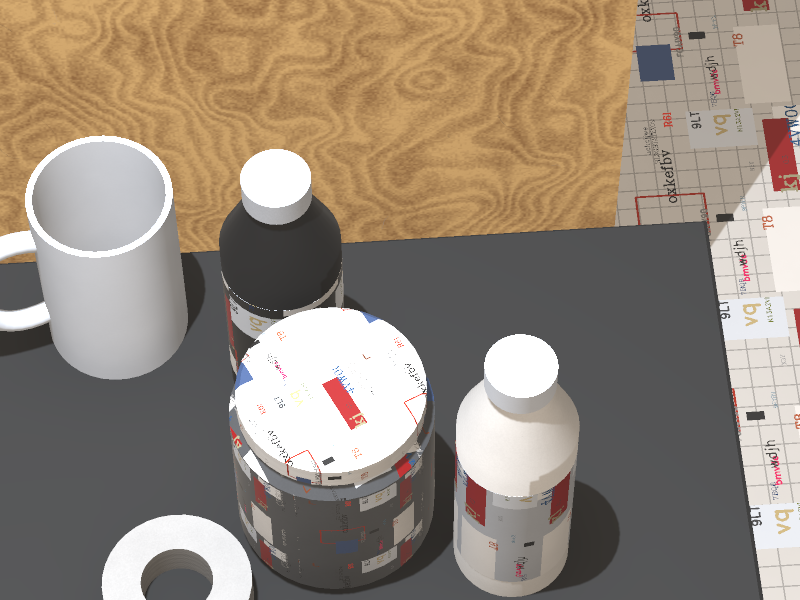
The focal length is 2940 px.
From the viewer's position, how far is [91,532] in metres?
1.328

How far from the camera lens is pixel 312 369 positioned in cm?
124.8

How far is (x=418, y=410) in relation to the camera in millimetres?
1237

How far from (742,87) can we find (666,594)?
1.047 metres

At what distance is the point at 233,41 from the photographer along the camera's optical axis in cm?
173.1

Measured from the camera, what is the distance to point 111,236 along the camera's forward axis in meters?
1.381

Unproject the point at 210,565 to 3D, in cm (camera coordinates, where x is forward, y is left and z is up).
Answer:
(129.8, 8.4, -11.7)

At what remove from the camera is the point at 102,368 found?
1.363 meters

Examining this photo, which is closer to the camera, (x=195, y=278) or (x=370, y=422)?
(x=370, y=422)

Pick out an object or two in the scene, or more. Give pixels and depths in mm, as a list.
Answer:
- bottle [515,471]: 1216 mm

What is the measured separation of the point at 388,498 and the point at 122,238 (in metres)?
0.215

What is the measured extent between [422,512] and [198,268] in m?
0.187

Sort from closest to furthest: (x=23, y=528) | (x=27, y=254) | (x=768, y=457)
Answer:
(x=23, y=528)
(x=27, y=254)
(x=768, y=457)

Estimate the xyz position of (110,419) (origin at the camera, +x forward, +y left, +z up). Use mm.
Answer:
(1360, 134, -55)

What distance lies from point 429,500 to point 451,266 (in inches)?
5.82

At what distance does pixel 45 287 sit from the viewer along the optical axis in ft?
4.372

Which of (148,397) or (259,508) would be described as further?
(148,397)

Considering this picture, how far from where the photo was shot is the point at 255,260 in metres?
1.262
